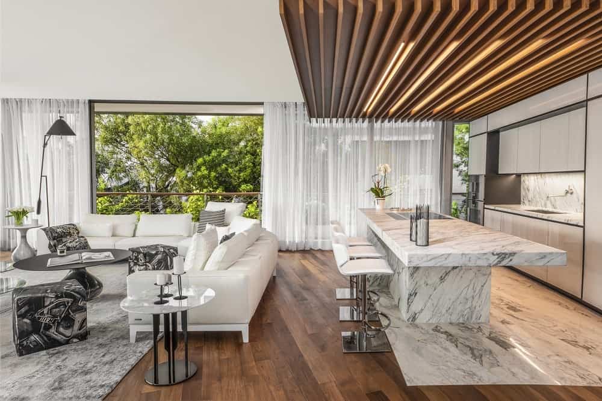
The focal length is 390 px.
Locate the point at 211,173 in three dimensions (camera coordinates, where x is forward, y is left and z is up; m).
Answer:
(11.55, 2.68, 0.80)

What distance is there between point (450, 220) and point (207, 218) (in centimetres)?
356

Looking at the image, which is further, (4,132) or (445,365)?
(4,132)

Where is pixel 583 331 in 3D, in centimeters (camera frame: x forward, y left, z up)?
(334, -243, -113)

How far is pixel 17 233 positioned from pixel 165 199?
13.1 feet

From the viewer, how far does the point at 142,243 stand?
559 cm

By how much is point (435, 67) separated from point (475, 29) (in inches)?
34.0

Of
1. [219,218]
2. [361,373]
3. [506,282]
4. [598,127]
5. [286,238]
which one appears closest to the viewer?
[361,373]

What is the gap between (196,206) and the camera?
9961 millimetres

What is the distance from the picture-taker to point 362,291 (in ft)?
10.3

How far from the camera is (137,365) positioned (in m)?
2.72

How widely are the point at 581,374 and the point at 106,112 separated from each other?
8.00 metres

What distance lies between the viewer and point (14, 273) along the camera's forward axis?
5.19 m

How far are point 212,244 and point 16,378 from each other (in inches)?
63.7

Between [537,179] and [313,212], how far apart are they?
11.8 ft

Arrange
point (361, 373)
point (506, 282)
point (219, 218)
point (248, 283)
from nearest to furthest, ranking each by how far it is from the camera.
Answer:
point (361, 373)
point (248, 283)
point (506, 282)
point (219, 218)

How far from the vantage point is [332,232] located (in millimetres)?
3477

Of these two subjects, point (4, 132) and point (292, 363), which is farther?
point (4, 132)

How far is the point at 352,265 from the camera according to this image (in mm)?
3016

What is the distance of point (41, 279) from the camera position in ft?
15.8

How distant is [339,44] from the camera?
309cm

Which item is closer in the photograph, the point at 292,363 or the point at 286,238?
the point at 292,363

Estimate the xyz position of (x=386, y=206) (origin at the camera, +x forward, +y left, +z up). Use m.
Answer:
(7.38, -1.63, -0.12)
